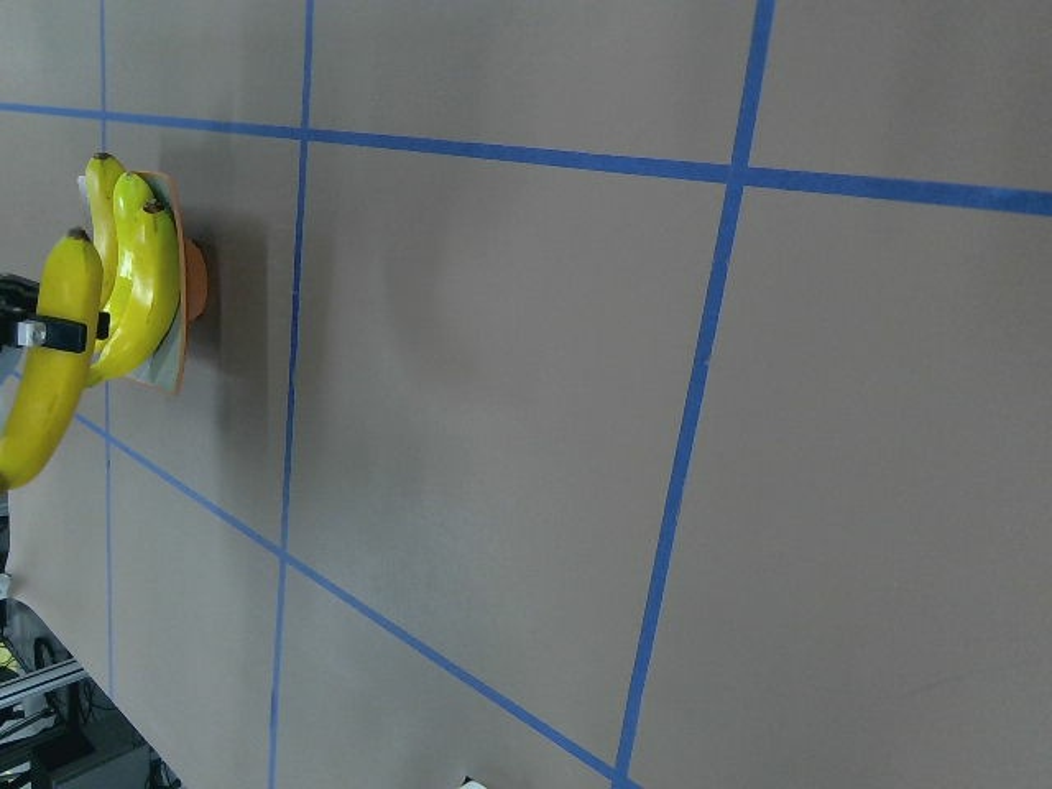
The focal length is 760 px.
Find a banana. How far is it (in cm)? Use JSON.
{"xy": [148, 239], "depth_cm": 70.9}
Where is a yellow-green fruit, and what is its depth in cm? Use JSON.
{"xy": [104, 168], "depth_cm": 71.4}
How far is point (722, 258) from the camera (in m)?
0.425
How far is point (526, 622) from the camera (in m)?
0.555
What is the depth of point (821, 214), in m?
0.388
